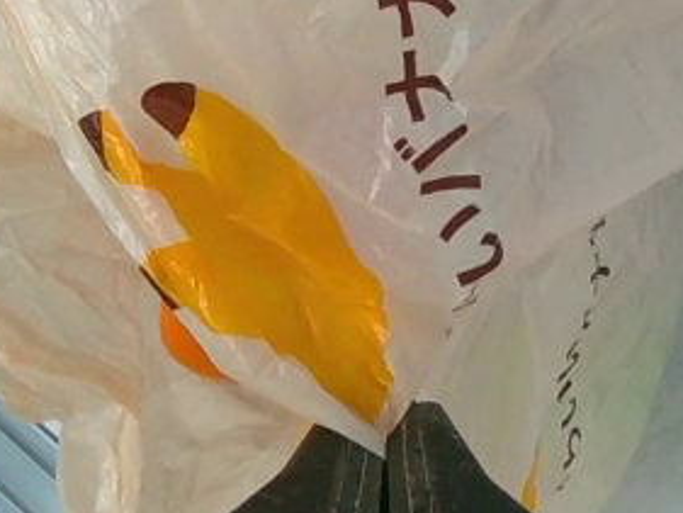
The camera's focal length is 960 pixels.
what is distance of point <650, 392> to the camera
Approximately 312 mm.
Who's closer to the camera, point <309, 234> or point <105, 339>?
Point <309, 234>.
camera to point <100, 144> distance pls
Approximately 120 mm.
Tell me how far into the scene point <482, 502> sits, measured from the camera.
Approximately 95 mm.
